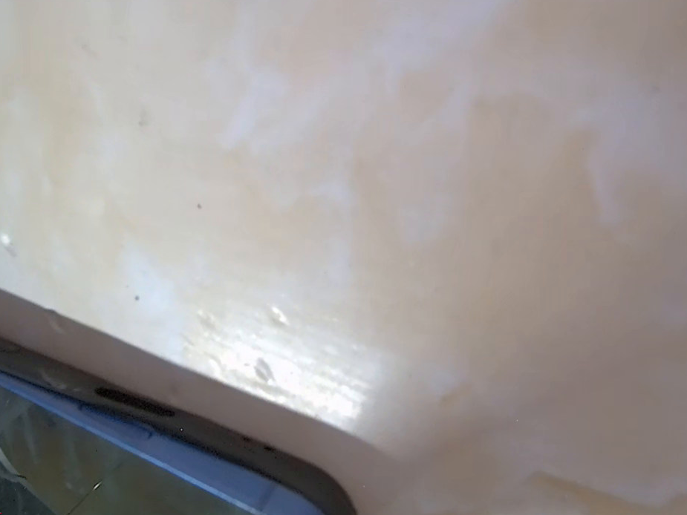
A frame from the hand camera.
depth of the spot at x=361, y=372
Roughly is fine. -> 87 mm
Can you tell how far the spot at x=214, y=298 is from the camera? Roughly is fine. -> 93 mm
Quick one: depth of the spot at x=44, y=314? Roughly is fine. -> 107 mm
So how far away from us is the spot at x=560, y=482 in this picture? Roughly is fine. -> 81 mm
